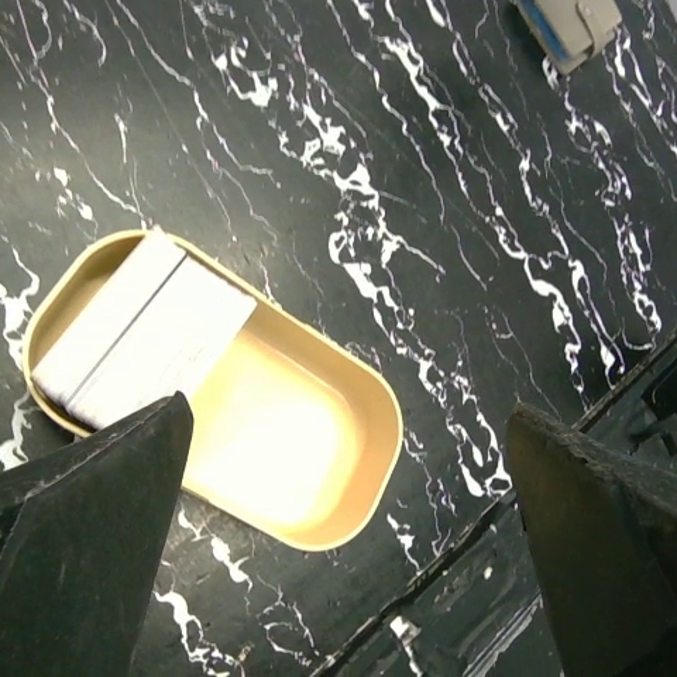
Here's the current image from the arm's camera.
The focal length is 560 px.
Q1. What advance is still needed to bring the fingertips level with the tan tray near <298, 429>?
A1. It's 86 mm.

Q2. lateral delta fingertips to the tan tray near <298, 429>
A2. Approximately 30 mm to the left.

